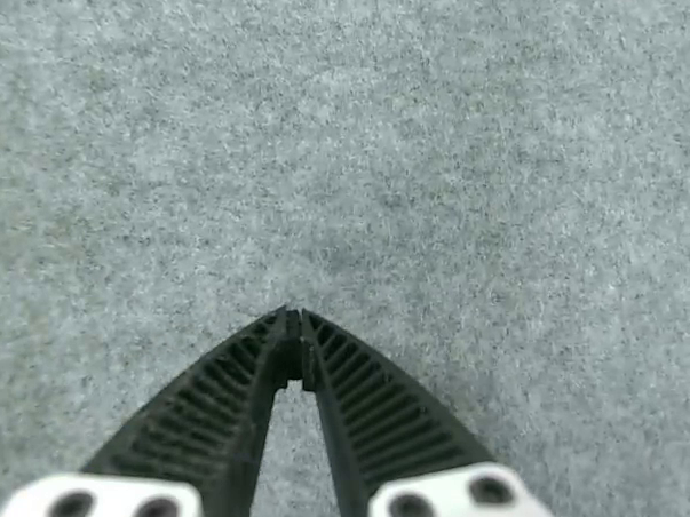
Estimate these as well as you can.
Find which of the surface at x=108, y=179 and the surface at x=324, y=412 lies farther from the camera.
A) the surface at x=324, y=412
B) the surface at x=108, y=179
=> B) the surface at x=108, y=179
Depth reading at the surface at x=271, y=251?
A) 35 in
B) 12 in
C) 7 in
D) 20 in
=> C) 7 in
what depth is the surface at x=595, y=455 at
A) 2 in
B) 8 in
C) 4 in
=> B) 8 in
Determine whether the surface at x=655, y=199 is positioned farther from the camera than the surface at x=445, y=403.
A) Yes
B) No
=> A) Yes
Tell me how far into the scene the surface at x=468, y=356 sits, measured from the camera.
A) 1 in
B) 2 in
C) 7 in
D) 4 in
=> C) 7 in
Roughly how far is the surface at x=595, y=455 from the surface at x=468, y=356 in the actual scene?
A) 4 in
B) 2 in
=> B) 2 in
